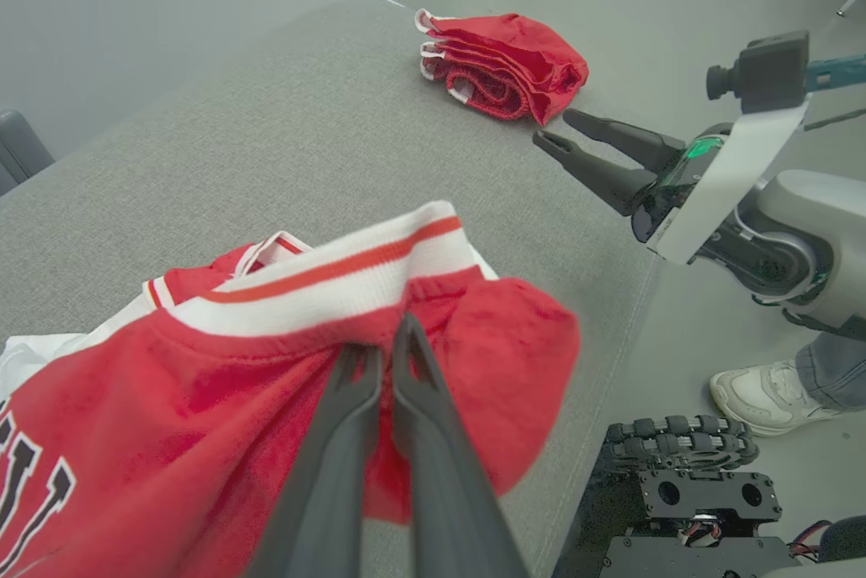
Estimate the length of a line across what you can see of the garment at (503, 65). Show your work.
Real span ≈ 17.2 cm
Opposite edges: (421, 52), (586, 79)
Apparent span = √((586 - 421)² + (79 - 52)²) = 167 px
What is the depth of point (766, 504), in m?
0.40
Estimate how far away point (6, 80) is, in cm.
56.3
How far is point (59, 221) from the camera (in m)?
0.30
